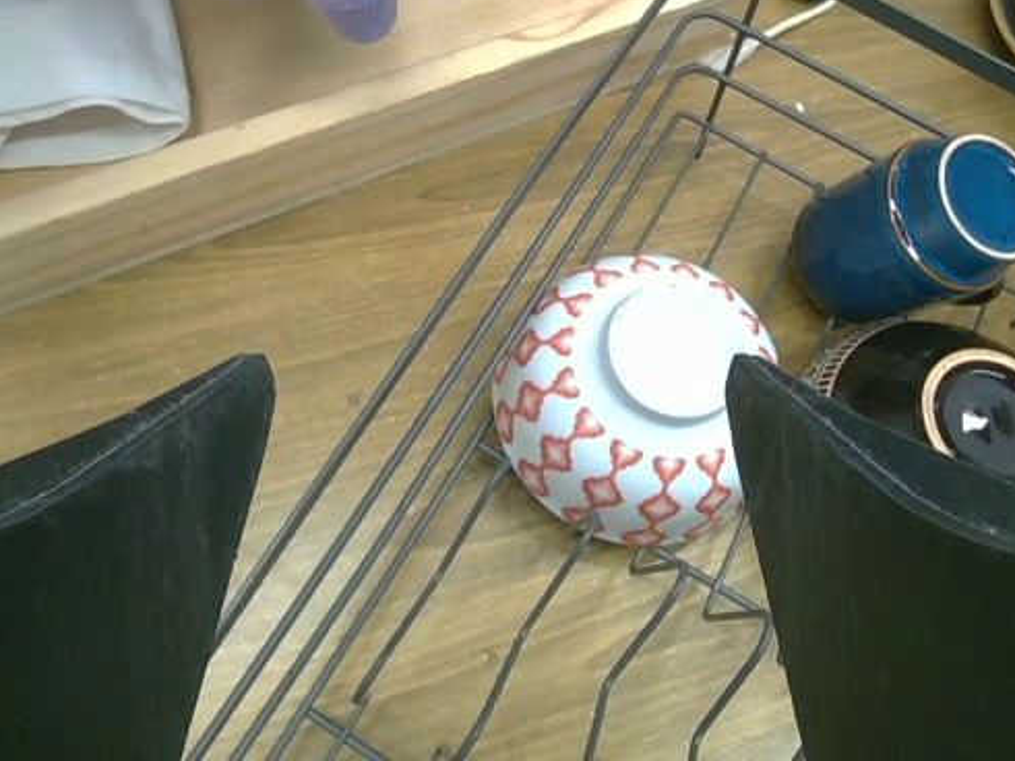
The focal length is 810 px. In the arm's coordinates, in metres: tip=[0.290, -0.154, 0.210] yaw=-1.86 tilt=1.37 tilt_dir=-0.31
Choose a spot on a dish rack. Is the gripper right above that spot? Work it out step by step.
Dish rack: at (447, 621)
Where the gripper would land: (464, 537)
Error right in the picture ≈ -0.004 m
Error up in the picture ≈ -0.025 m
Picture right, in the arm's axes = (cos(yaw), sin(yaw)) = (cos(-1.86), sin(-1.86)) = (-0.285, -0.958)
Picture up, in the arm's axes = (-sin(yaw), cos(yaw)) = (0.958, -0.285)
Move = error right * picture right + error up * picture up = -0.004 * (-0.285, -0.958) + (-0.025) * (0.958, -0.285) = (-0.023, 0.011) m
New position = tip + move = (0.290, -0.154) + (-0.023, 0.011) = (0.267, -0.143) m
Length of the move = sqrt((-0.023)^2 + 0.011^2) = 0.025 m
Lined up (within 0.02 m)? 0.025 >= 0.02, so no
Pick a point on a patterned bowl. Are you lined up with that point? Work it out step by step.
Patterned bowl: at (606, 393)
Where the gripper would land: (464, 537)
Error right in the picture ≈ 0.045 m
Error up in the picture ≈ 0.041 m
Picture right, in the arm's axes = (cos(yaw), sin(yaw)) = (cos(-1.86), sin(-1.86)) = (-0.285, -0.958)
Picture up, in the arm's axes = (-sin(yaw), cos(yaw)) = (0.958, -0.285)
Move = error right * picture right + error up * picture up = 0.045 * (-0.285, -0.958) + 0.041 * (0.958, -0.285) = (0.026, -0.055) m
New position = tip + move = (0.290, -0.154) + (0.026, -0.055) = (0.316, -0.209) m
Length of the move = sqrt(0.026^2 + (-0.055)^2) = 0.061 m
Lined up (within 0.02 m)? 0.061 >= 0.02, so no
